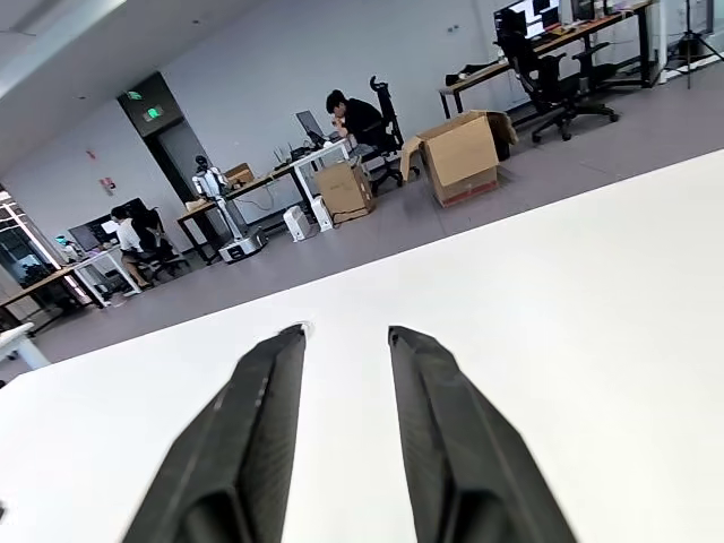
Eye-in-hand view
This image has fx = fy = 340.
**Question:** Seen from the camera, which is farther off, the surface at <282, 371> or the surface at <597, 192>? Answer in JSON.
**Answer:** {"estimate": "surface at <597, 192>"}

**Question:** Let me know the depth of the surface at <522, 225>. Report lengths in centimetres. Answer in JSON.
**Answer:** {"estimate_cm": 40.0}

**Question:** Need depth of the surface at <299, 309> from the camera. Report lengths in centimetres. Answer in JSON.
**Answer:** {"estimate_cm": 45.4}

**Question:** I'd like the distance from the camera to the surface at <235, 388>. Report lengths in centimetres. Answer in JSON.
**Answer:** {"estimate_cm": 6.8}

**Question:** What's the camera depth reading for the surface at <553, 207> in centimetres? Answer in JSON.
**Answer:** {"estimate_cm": 40.6}

